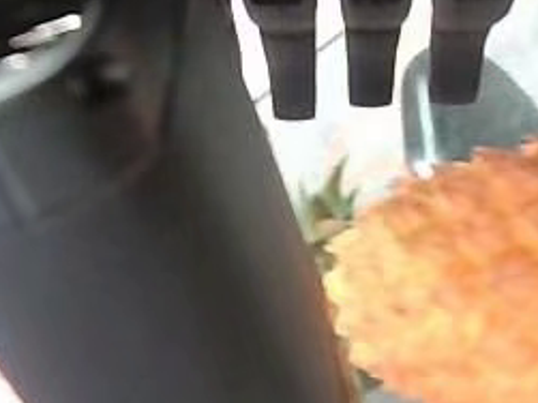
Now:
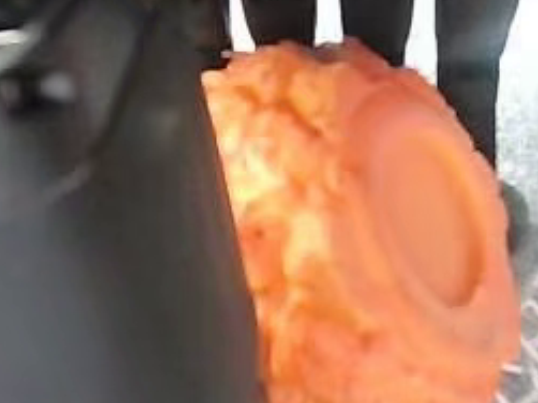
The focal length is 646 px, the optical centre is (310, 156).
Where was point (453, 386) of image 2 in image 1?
out of view
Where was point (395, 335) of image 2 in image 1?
out of view
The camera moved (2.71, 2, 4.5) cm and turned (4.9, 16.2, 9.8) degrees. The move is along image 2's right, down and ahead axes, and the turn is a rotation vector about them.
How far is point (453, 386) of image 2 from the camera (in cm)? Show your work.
In image 1: out of view, so can't triangulate
Estimated depth ≈ 10.9 cm
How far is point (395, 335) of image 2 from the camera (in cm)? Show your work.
In image 1: out of view, so can't triangulate
Estimated depth ≈ 10.4 cm
